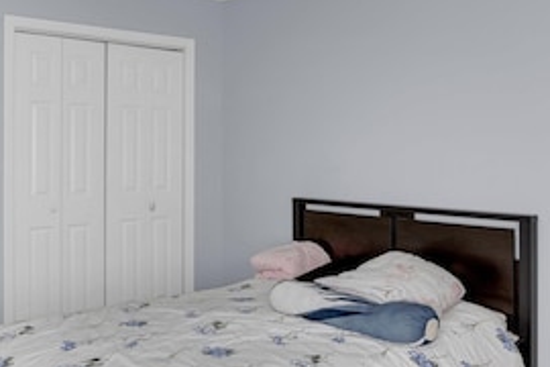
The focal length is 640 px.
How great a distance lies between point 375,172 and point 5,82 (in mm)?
2331

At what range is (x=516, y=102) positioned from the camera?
3161 millimetres

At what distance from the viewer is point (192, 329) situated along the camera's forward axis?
282cm

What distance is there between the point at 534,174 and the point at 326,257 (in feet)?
4.67

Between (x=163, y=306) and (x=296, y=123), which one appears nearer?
(x=163, y=306)

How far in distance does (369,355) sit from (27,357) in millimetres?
1296

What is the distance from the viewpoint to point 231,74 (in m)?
5.01

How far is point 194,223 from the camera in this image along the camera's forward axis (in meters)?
4.99

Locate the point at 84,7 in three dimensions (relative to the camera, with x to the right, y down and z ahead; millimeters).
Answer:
(-1259, -1180, 4282)

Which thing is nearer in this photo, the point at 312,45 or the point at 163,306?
the point at 163,306

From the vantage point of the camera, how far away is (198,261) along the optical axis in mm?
5023

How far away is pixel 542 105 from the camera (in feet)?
10.0

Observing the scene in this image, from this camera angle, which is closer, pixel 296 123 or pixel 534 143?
pixel 534 143

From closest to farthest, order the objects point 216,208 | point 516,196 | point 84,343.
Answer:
1. point 84,343
2. point 516,196
3. point 216,208

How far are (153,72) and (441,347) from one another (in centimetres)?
297

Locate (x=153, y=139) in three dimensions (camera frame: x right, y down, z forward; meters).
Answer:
(-0.88, -0.33, 4.77)

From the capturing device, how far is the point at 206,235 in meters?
5.05

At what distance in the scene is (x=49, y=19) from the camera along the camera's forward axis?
4132mm

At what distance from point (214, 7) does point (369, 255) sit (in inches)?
94.3

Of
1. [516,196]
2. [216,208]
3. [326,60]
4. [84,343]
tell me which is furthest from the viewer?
[216,208]

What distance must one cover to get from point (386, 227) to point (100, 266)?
202cm

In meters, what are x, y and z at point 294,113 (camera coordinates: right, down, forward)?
(0.14, -0.50, 4.46)

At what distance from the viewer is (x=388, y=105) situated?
12.5ft
